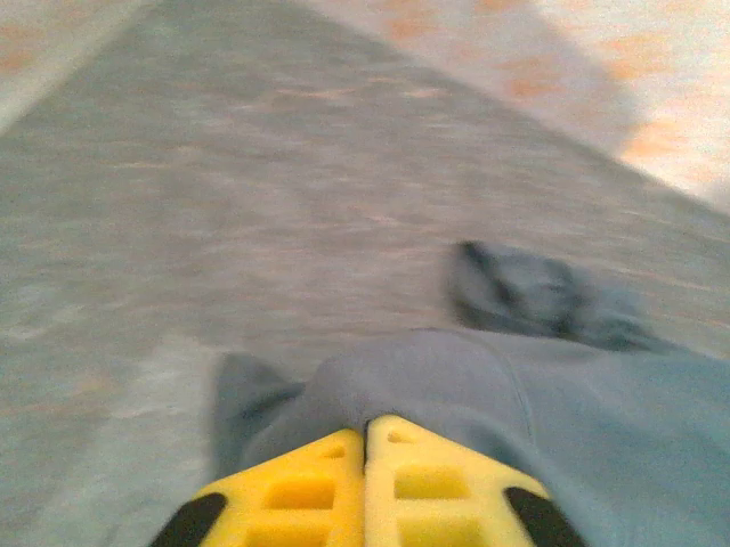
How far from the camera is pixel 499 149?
0.448 m

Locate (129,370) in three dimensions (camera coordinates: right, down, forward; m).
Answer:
(-0.147, 0.061, 0.284)

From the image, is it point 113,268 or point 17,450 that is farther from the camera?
point 113,268

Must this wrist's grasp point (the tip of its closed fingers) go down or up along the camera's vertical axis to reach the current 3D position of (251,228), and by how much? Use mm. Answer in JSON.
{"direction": "up", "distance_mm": 70}

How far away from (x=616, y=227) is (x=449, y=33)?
0.842ft

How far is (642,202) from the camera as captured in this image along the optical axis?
46.5cm

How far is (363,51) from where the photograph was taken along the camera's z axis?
0.465 meters

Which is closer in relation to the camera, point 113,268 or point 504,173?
point 113,268

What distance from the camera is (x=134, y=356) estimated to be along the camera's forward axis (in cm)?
28.9

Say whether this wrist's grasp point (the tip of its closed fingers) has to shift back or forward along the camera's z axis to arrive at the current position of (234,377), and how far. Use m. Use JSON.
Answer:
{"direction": "forward", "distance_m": 0.203}

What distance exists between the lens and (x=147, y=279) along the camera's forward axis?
0.312 m

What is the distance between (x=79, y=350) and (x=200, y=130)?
199 mm

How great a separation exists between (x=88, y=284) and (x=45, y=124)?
5.69 inches

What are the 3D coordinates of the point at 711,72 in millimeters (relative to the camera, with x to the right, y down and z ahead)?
(313, -180, 396)

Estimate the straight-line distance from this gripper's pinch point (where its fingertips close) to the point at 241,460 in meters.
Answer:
0.206

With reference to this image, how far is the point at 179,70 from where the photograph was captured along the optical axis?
400 mm

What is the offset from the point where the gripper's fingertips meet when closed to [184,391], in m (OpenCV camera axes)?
(-0.114, 0.040, 0.193)

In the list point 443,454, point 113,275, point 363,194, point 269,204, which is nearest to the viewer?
point 443,454

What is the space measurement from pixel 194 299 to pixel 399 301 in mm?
151

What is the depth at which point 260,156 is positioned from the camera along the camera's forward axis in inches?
14.90

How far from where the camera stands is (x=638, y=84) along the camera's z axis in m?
0.426

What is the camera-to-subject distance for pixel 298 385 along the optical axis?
303mm

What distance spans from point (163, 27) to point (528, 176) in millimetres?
377

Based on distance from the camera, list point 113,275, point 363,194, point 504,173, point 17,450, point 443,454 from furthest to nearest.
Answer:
point 504,173, point 363,194, point 113,275, point 17,450, point 443,454

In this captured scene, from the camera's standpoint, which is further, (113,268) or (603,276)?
(603,276)

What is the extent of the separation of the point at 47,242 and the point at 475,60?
1.389 ft

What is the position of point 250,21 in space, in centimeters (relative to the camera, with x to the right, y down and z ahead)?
(-11.0, -25.5, 44.7)
